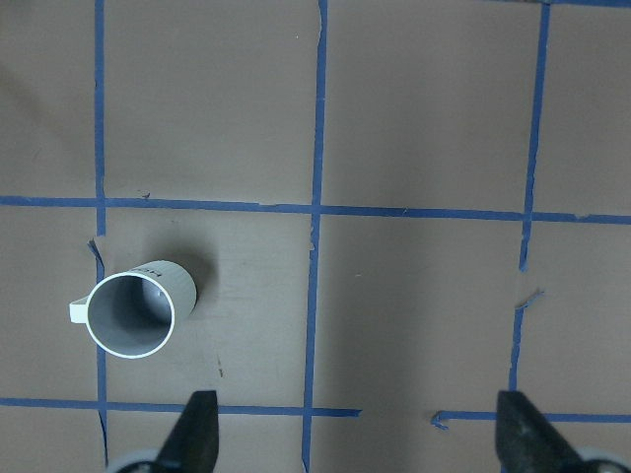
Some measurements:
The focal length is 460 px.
> What's the distance between the gripper's fingertips and the cup @ (132, 310)? A rough figure will do.
42 cm
